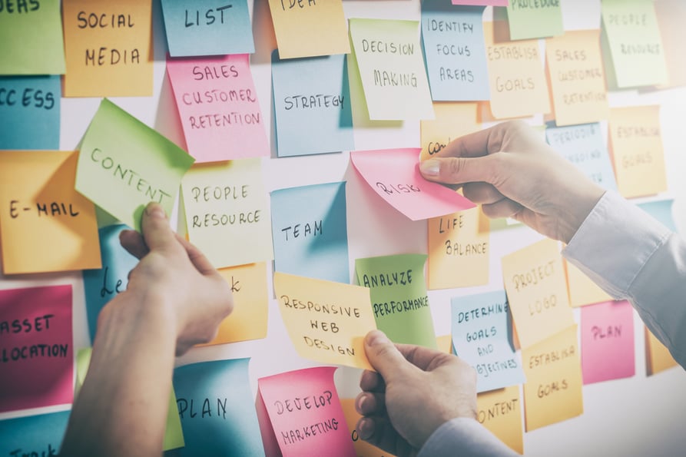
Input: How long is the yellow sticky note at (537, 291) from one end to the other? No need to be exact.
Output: 8 centimeters.
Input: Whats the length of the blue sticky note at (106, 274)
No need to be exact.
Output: 8 centimeters.
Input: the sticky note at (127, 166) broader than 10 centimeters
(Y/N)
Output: N.
